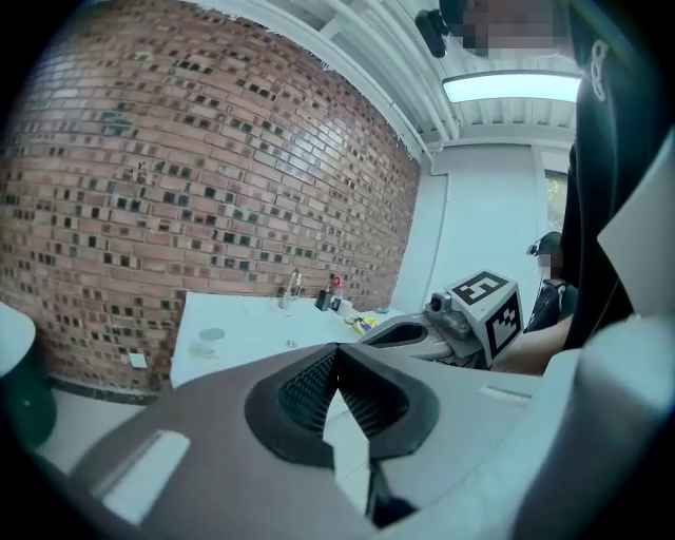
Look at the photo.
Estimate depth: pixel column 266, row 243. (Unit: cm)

Estimated at 80.7 cm.

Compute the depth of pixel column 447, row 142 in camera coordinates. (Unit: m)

I'd estimate 1.345 m.

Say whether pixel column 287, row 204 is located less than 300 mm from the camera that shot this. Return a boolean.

False

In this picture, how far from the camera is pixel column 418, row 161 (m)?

Roughly 1.673 m from the viewpoint.

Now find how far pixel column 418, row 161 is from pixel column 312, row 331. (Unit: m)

Around 2.222 m.

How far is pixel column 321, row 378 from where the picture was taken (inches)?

Roughly 3.3 in.

